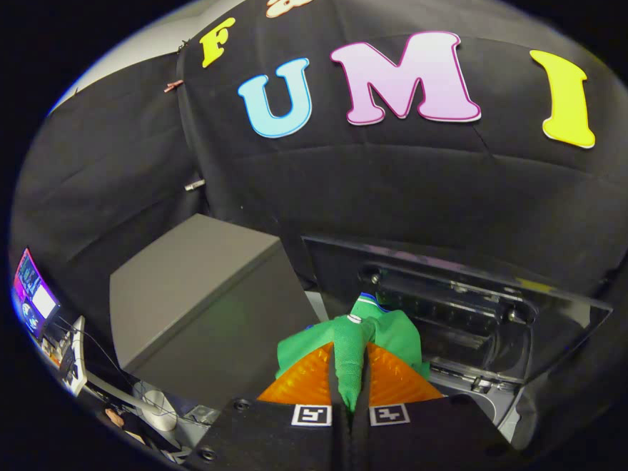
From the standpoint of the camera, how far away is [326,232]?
1.015 meters

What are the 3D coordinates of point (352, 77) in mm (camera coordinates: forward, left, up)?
(529, -84, 536)

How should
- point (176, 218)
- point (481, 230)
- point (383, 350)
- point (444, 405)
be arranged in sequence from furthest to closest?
point (176, 218)
point (481, 230)
point (383, 350)
point (444, 405)

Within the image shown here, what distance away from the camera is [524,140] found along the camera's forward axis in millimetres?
364

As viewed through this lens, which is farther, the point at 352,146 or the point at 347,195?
the point at 347,195

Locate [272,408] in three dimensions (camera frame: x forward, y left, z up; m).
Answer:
(0.062, 0.019, -0.071)

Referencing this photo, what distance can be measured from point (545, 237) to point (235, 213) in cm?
142.4

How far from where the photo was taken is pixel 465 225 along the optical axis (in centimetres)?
62.9

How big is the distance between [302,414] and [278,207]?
3.462 feet

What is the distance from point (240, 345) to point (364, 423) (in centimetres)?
30.7

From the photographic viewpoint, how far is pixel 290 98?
676 millimetres

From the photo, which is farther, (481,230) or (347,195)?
(347,195)

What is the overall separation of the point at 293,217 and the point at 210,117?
28.29 inches

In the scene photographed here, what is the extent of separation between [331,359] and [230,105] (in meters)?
1.078

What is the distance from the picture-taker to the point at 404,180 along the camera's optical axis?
2.174 ft

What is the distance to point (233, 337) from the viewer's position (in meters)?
0.297

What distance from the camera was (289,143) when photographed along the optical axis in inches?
31.76

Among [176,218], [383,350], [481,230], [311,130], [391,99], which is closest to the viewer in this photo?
[383,350]

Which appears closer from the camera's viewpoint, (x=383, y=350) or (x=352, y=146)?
(x=383, y=350)

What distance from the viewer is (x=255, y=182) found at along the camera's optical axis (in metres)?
1.047

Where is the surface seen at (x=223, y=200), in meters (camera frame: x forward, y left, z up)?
(1.235, 0.516, 0.229)

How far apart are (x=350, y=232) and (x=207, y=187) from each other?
0.833 meters

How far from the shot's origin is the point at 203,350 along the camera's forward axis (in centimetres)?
25.8
